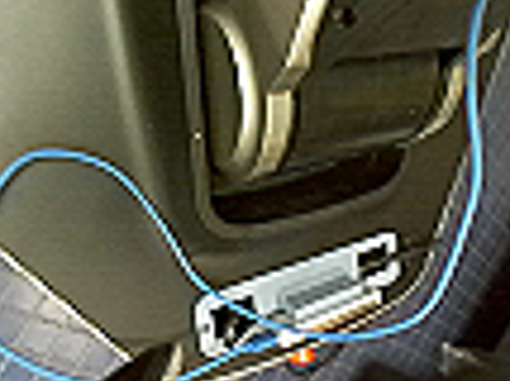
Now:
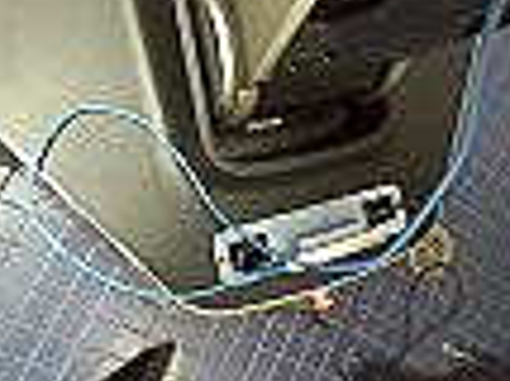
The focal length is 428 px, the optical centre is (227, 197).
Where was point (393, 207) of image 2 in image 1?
[386, 258]
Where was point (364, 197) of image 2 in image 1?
[358, 249]
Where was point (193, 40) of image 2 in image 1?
[196, 75]
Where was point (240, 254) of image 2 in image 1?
[223, 321]
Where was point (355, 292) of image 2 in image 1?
hidden
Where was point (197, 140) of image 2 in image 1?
[189, 196]
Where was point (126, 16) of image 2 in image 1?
[105, 22]
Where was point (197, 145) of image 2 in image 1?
[188, 202]
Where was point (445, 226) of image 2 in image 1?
hidden
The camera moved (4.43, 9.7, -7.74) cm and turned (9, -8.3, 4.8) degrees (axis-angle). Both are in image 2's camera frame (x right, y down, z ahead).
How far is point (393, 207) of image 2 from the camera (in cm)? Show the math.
In image 1: (386, 258)
Lens distortion: small
Corrected for the turn = (386, 258) rotated by (-9, 8.3, -4.8) degrees = (477, 318)
Parallax in y = 318 - 207 = 111 px
Pixels from centre = 318 - 197 = 121 px
Depth = (focal length · move down - pixels from centre · move ahead) / parallax = (428 · 9.7 - 121 · (-7.74)) / 111 = (4151.6 - (-936.54)) / 111 = 5088.14 / 111 = 45.8 cm
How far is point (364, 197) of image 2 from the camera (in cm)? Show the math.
In image 1: (358, 249)
Lens distortion: small
Corrected for the turn = (358, 249) rotated by (-9, 8.3, -4.8) degrees = (442, 309)
Parallax in y = 309 - 197 = 112 px
Pixels from centre = 309 - 197 = 112 px
Depth = (focal length · move down - pixels from centre · move ahead) / parallax = (428 · 9.7 - 112 · (-7.74)) / 112 = (4151.6 - (-866.88)) / 112 = 5018.48 / 112 = 44.8 cm
